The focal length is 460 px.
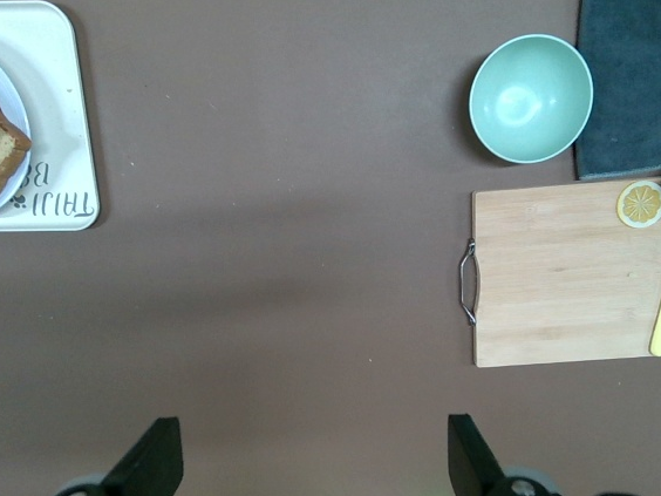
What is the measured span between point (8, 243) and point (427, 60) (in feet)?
1.905

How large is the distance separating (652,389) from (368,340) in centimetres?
39.8

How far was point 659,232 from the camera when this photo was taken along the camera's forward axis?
21.42 inches

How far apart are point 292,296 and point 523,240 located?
0.991 feet

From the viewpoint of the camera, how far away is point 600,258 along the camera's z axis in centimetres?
55.5

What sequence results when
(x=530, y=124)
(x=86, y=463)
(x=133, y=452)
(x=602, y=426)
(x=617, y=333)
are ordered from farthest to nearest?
1. (x=86, y=463)
2. (x=602, y=426)
3. (x=617, y=333)
4. (x=530, y=124)
5. (x=133, y=452)

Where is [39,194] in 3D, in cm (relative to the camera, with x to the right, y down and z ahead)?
(-37.0, -6.9, 58.7)

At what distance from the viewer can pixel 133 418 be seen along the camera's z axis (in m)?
0.653

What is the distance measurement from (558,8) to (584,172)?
0.190m

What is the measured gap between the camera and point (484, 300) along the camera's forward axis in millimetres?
576

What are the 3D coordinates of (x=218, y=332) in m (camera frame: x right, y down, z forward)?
(-0.151, 0.114, 0.617)

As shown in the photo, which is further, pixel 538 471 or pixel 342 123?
pixel 538 471

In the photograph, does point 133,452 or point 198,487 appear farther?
point 198,487

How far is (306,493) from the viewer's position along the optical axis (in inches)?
26.27

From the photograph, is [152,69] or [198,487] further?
[198,487]

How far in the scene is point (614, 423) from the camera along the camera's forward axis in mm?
614

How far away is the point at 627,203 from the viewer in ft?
1.762

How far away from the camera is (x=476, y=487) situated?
0.371ft

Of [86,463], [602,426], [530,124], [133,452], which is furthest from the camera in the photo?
[86,463]

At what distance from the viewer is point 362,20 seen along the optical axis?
0.522 metres

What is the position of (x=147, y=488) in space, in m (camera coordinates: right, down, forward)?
(-0.050, 0.065, 0.123)

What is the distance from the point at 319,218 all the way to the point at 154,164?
0.707ft

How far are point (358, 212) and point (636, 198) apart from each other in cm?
33.9
